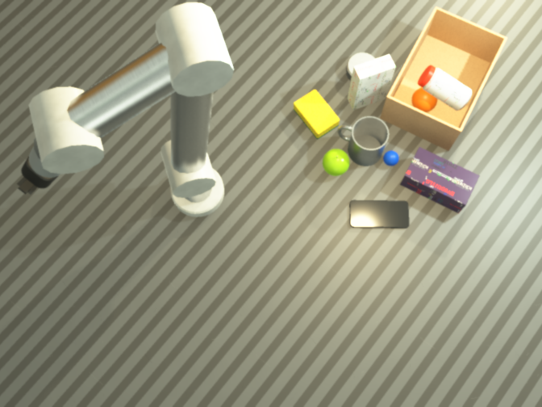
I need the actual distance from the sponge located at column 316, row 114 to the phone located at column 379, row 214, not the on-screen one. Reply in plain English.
From the sponge located at column 316, row 114 to the phone located at column 379, row 214 it is 0.31 m.
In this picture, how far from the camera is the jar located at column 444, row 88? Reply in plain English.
The distance between the lens and the jar located at column 444, row 88 is 1.53 m.
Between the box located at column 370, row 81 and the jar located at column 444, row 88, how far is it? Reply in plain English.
The straight-line distance between the jar located at column 444, row 88 and the box located at column 370, row 81 is 0.19 m.
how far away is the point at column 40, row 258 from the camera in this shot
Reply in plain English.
The distance from the camera to the point at column 40, row 258 is 1.53 m.
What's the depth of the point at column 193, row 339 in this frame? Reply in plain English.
The z-distance from the camera to the point at column 193, row 339 is 1.46 m.
